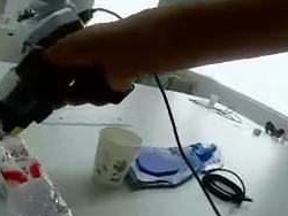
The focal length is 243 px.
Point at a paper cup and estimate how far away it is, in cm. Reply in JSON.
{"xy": [115, 155], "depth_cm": 35.9}
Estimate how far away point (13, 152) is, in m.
0.243
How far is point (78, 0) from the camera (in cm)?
491.5
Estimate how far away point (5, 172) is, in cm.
22.4
